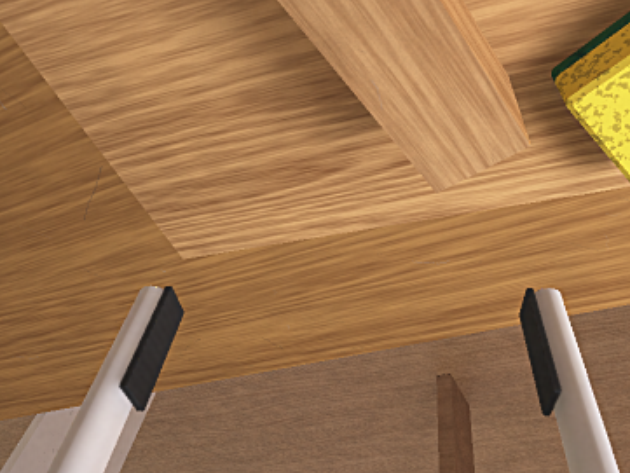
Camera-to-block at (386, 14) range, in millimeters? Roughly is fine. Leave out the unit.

121

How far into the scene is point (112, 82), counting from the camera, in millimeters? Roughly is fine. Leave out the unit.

213

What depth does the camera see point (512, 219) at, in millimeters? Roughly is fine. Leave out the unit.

225

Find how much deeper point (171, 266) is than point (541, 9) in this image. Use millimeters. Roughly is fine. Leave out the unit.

140

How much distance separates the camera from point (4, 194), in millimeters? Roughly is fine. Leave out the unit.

275

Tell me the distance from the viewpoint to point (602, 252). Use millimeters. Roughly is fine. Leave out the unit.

229

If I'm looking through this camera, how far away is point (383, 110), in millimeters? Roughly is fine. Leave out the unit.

141

